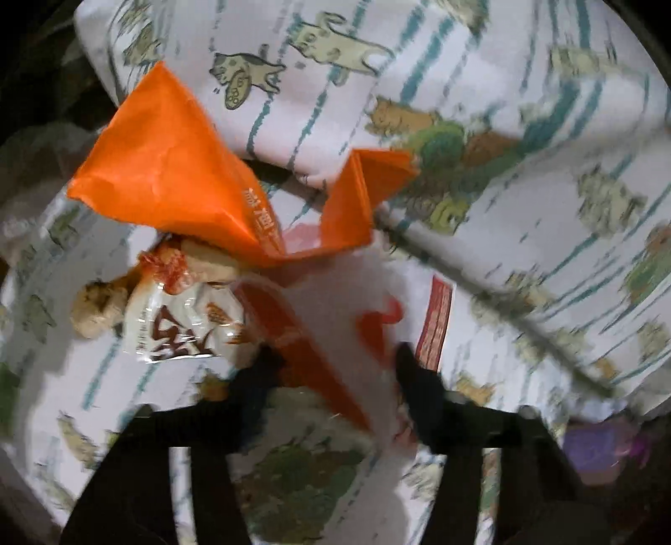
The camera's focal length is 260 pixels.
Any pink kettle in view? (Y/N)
N.
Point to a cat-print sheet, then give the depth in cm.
(503, 105), 6.3 cm
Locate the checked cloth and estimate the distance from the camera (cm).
Checked cloth not found.
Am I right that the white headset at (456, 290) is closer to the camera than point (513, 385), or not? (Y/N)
White headset not visible.
